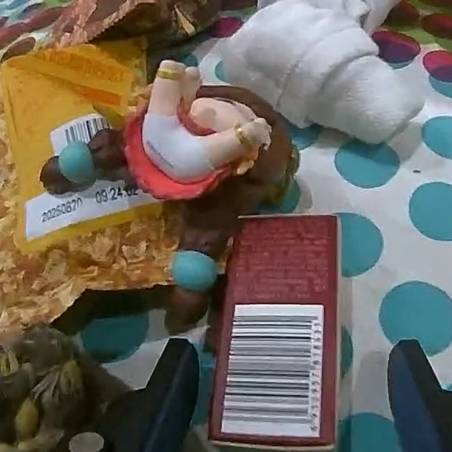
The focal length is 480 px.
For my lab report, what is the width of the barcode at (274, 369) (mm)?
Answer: 22 millimeters
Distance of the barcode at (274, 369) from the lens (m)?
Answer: 0.105 meters
